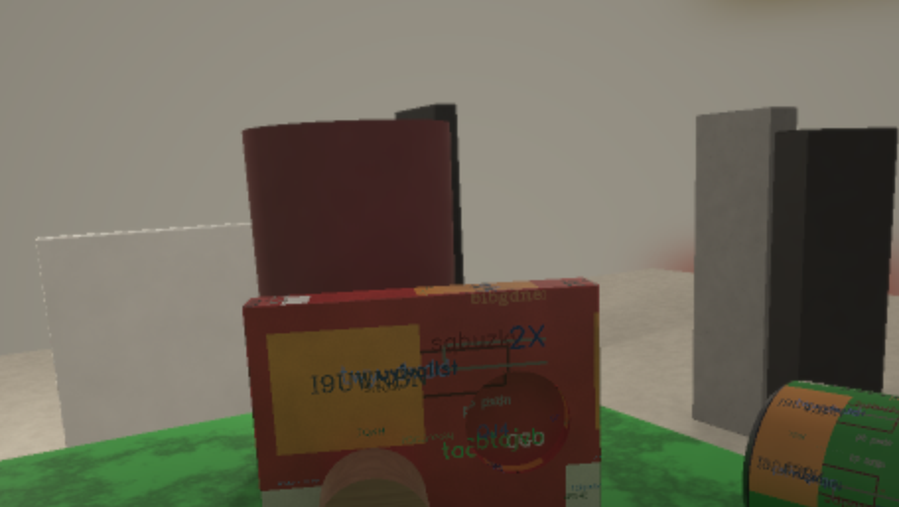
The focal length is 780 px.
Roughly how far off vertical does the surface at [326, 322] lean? 0°
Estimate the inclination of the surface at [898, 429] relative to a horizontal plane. 31°
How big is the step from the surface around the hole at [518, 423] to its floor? 0.9 cm
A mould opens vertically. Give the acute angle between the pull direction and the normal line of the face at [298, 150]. 89°
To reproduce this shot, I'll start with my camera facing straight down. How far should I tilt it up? 84°
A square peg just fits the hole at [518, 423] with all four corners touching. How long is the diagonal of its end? 4.6 cm
